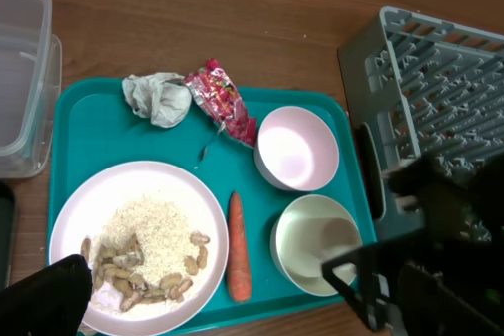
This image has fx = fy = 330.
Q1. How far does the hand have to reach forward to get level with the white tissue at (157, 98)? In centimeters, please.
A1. 29.4 cm.

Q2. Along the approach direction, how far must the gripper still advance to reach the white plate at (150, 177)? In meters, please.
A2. 0.264 m.

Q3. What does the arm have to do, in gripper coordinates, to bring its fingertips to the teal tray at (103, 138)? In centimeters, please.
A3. 17.3 cm to the left / 7.8 cm down / 29.2 cm forward.

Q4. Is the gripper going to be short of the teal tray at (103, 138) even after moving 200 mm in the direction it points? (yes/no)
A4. Yes.

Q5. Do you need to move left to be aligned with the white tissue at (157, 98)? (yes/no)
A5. Yes.

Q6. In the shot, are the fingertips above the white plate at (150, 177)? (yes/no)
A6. No.

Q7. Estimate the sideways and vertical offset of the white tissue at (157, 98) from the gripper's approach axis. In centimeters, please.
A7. 10.2 cm to the left / 3.0 cm down.

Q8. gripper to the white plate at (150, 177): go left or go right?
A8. Left.

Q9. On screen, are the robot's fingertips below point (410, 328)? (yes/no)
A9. No.

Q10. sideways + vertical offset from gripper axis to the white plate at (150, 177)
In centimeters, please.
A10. 11.3 cm to the left / 11.8 cm down.

